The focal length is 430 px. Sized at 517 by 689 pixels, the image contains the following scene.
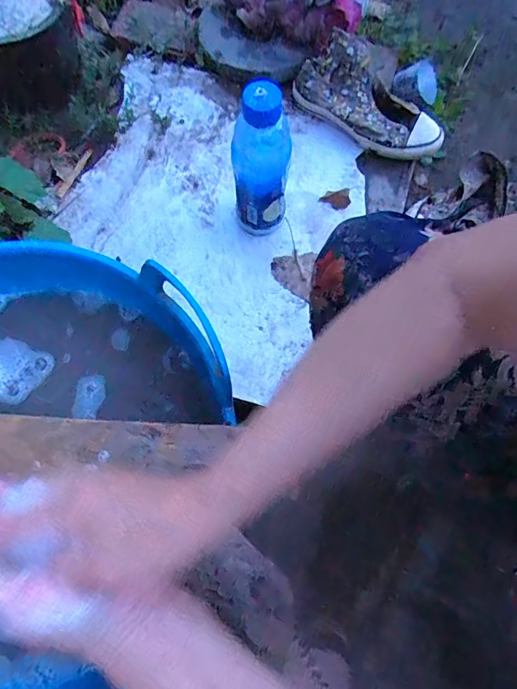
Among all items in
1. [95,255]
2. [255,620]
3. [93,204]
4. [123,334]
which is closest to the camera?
[255,620]

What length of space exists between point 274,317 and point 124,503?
392mm

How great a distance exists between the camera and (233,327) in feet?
1.94

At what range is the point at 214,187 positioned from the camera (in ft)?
2.14

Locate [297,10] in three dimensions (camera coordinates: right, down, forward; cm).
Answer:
(5.8, -49.9, 64.7)

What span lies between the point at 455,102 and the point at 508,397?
27.28 inches

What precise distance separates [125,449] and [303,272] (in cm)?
35.8

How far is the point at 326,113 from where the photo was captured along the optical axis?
66.4cm

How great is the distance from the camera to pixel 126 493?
24.0cm

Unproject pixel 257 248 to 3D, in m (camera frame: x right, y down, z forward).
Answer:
(-0.002, -0.138, 0.622)

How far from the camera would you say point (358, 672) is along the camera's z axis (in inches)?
12.95

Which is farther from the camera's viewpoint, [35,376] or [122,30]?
[122,30]

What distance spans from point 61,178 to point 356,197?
44.3cm

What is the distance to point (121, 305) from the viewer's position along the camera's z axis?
17.57 inches

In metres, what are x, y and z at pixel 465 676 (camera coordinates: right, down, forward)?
(0.150, 0.241, 0.314)

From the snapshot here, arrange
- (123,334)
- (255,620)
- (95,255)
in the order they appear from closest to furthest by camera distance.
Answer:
(255,620), (95,255), (123,334)

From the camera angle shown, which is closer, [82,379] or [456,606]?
[456,606]

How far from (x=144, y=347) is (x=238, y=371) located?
159mm

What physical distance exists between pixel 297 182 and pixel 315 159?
0.05 meters

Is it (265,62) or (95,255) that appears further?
(265,62)

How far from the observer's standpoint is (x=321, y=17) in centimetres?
64.7

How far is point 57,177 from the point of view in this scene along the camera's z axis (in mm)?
645

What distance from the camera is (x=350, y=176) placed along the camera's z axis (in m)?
0.66
